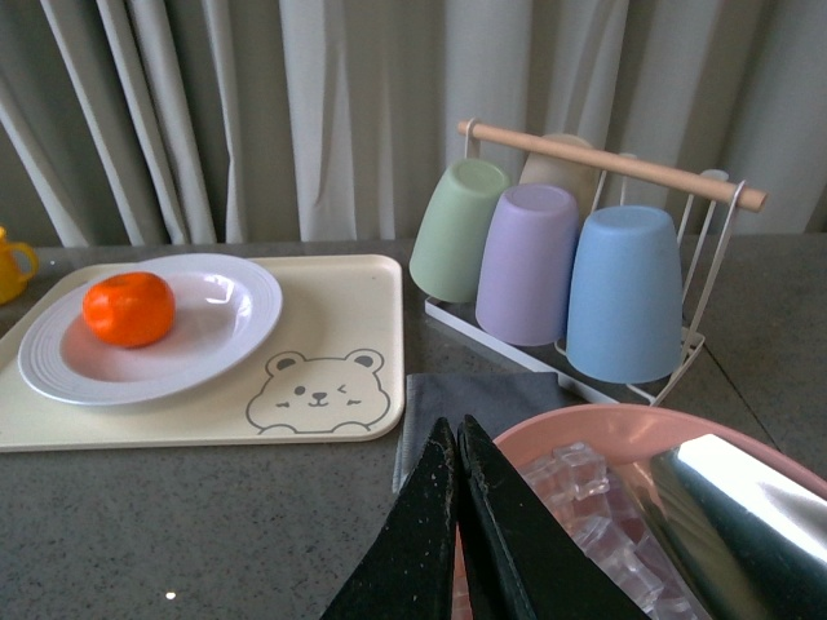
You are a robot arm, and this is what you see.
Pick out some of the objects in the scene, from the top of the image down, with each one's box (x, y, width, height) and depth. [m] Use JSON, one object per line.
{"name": "beige cup", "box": [519, 133, 81, 89], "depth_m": 0.431}
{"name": "green cup", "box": [410, 159, 102, 143], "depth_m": 0.421}
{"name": "purple cup", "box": [476, 183, 103, 163], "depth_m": 0.369}
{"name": "blue cup", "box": [566, 205, 116, 179], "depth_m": 0.326}
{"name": "beige cup", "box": [0, 226, 39, 79], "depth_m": 0.557}
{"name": "white plate", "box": [18, 254, 265, 152], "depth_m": 0.514}
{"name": "cream bear tray", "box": [0, 254, 404, 197], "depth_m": 0.452}
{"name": "orange persimmon", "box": [81, 271, 95, 76], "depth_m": 0.442}
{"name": "dark gray cloth", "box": [393, 372, 192, 120], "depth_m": 0.394}
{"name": "shiny metal scoop", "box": [615, 435, 212, 185], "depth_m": 0.244}

